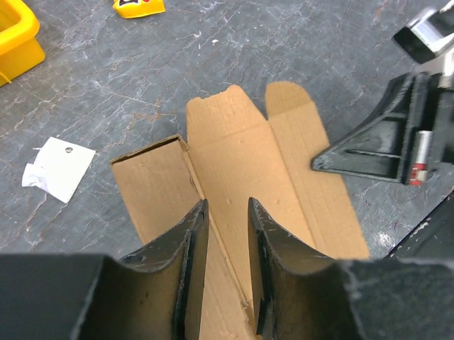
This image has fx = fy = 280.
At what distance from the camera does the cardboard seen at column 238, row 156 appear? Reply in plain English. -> It's 0.276 m away.
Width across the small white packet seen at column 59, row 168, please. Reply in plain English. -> My estimate is 0.050 m.
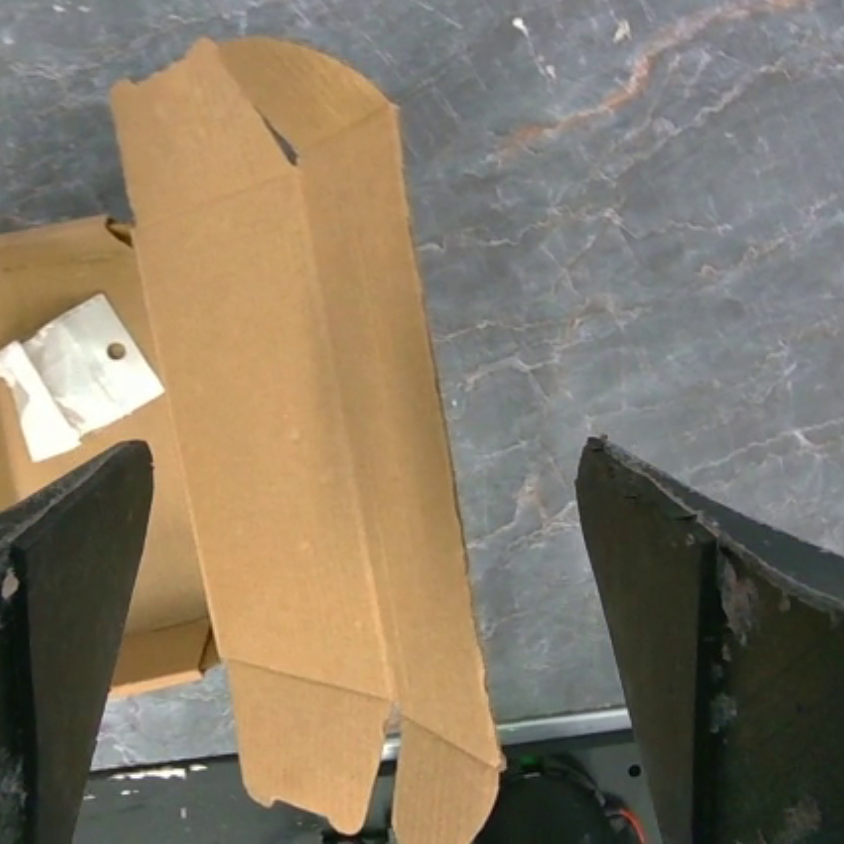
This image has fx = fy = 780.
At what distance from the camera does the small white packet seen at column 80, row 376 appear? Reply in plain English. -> It's 0.337 m away.
